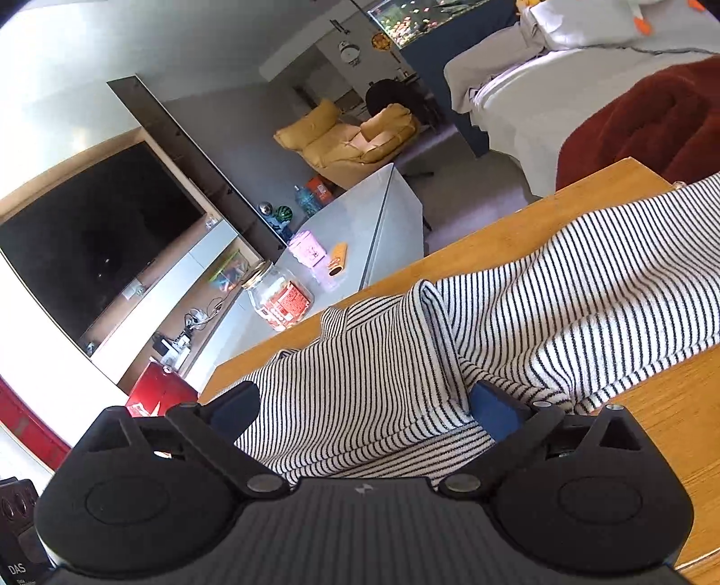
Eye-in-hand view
The picture puts the surface at (605, 82) at a depth of 20 in.
The picture puts the surface at (260, 205) at a depth of 131 in.
The picture puts the surface at (264, 428) at a depth of 8 in.
The picture puts the surface at (348, 218) at a depth of 44 in.
The picture puts the surface at (330, 128) at a depth of 98 in.
The picture puts the surface at (259, 273) at a depth of 28 in.
